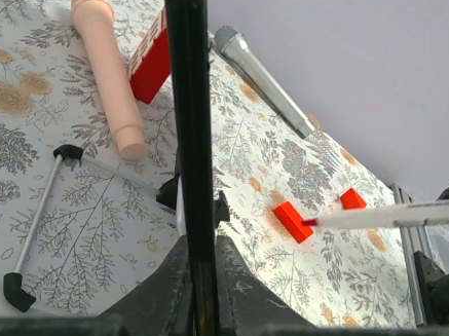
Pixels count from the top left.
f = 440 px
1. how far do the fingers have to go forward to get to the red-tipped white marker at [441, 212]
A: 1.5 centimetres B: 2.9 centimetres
B
